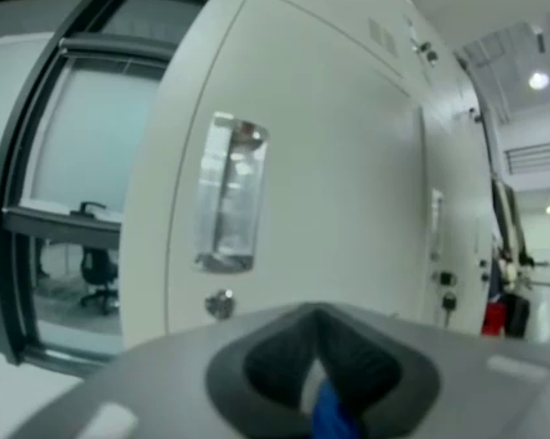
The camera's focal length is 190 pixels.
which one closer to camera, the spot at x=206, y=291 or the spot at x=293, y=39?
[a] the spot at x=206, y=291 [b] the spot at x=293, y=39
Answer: [a] the spot at x=206, y=291
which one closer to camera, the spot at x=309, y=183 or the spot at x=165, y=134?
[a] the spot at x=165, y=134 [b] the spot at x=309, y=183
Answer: [a] the spot at x=165, y=134
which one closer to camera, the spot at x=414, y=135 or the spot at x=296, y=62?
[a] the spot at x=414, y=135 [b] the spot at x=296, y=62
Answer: [b] the spot at x=296, y=62
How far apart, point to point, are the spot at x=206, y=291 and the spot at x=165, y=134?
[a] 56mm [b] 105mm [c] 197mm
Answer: [b] 105mm
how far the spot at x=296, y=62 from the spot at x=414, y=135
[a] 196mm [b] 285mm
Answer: [a] 196mm
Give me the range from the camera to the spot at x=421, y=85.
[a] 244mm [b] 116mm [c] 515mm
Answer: [a] 244mm
